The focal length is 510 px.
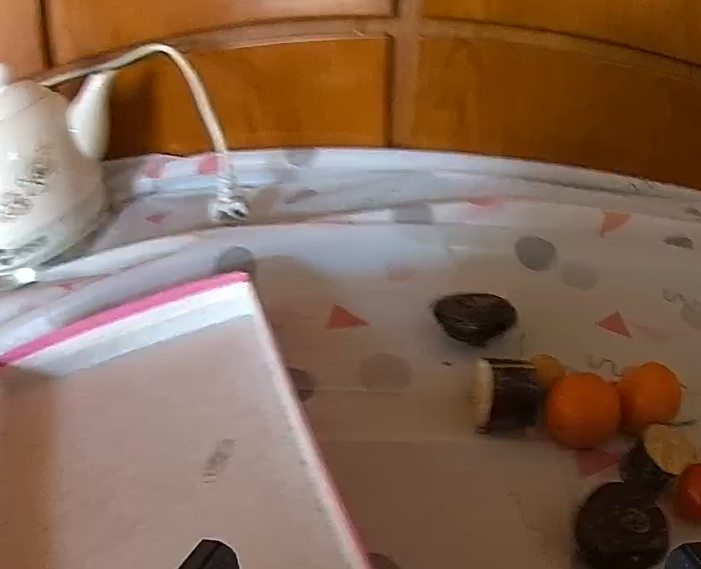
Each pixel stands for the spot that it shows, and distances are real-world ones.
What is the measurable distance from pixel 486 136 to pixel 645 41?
0.626 feet

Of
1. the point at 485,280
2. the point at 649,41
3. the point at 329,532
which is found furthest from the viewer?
the point at 649,41

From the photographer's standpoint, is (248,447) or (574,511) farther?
(248,447)

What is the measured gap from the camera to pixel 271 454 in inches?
9.14

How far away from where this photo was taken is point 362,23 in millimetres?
440

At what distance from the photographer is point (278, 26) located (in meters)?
0.446

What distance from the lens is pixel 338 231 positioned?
0.369 metres

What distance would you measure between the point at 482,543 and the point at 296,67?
0.438 m

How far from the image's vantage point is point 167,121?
0.501 metres

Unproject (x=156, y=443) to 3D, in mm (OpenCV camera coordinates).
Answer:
(-104, 77, 243)

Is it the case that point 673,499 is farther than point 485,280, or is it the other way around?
point 485,280

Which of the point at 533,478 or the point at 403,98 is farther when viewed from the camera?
the point at 403,98

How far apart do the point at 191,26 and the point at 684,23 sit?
471mm

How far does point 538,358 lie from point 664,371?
0.071 m

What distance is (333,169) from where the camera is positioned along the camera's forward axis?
0.485 meters

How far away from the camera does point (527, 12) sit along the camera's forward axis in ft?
1.328

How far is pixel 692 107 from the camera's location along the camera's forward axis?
1.380 ft

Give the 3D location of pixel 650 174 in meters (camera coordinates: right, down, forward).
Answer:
(0.310, -0.133, 0.472)

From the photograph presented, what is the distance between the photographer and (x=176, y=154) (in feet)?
1.705

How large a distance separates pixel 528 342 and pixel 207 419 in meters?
0.197

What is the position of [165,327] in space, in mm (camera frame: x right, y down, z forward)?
(-118, 22, 307)

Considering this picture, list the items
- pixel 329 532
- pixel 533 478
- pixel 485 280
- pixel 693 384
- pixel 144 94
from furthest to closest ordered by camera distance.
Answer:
1. pixel 144 94
2. pixel 485 280
3. pixel 693 384
4. pixel 533 478
5. pixel 329 532

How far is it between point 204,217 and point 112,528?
30.2 cm
